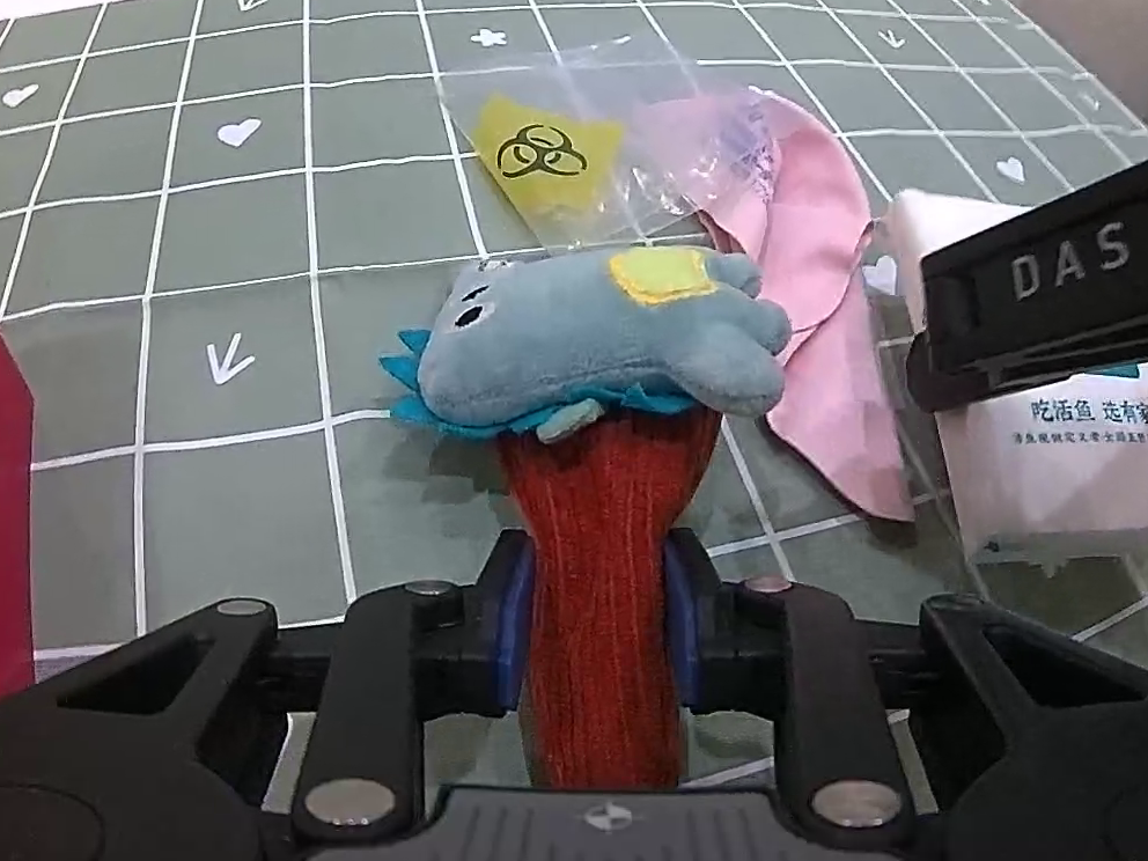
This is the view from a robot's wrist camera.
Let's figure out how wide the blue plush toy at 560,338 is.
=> Approx. 3.1 centimeters
